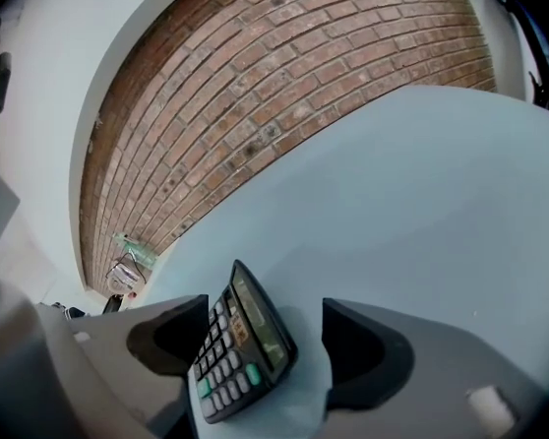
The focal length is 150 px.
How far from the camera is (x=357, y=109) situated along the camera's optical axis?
1.309ft

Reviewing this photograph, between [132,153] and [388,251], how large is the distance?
82.1 cm

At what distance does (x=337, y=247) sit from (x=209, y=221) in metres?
0.49

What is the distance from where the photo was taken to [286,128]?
444mm

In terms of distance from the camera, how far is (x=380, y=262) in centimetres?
13.7

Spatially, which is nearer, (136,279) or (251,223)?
(251,223)

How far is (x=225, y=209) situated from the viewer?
0.51 meters

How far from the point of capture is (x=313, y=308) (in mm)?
147

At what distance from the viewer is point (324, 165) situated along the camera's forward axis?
0.31 m

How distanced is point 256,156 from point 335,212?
377 millimetres

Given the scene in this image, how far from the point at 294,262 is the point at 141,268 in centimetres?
84.3

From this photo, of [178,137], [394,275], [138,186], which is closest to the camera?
[394,275]

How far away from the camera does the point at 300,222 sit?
0.830ft

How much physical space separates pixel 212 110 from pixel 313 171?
37.8 cm

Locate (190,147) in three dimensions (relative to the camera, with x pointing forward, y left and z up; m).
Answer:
(0.458, 0.294, 0.262)

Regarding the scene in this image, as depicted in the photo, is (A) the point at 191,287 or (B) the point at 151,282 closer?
(A) the point at 191,287

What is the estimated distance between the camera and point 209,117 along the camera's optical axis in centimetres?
40.8

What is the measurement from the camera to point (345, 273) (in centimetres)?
15.4

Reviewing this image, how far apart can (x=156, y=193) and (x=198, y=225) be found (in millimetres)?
248

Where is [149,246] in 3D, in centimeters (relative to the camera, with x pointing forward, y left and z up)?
(73.6, 77.5, -16.2)

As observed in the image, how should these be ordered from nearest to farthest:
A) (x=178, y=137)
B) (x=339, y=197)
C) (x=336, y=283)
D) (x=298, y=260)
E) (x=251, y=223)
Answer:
(x=336, y=283)
(x=298, y=260)
(x=339, y=197)
(x=251, y=223)
(x=178, y=137)

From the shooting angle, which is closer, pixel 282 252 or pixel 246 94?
pixel 282 252

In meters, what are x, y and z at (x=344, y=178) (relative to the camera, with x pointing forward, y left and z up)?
(0.251, -0.125, 0.073)
